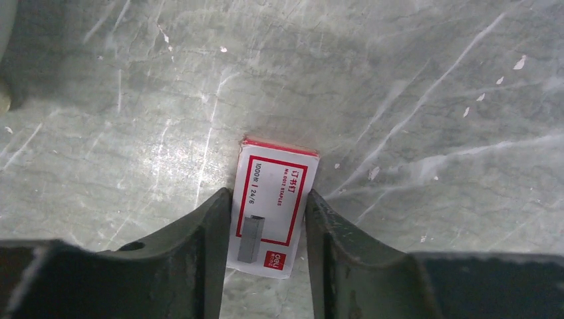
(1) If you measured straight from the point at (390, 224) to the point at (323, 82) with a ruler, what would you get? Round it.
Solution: 8 centimeters
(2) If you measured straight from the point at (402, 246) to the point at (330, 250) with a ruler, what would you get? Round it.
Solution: 11 centimeters
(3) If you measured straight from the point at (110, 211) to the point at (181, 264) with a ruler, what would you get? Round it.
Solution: 12 centimeters
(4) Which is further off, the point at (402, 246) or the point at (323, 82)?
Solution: the point at (402, 246)
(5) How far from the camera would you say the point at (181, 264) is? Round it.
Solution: 6 centimeters
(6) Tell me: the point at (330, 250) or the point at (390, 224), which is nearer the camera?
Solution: the point at (330, 250)
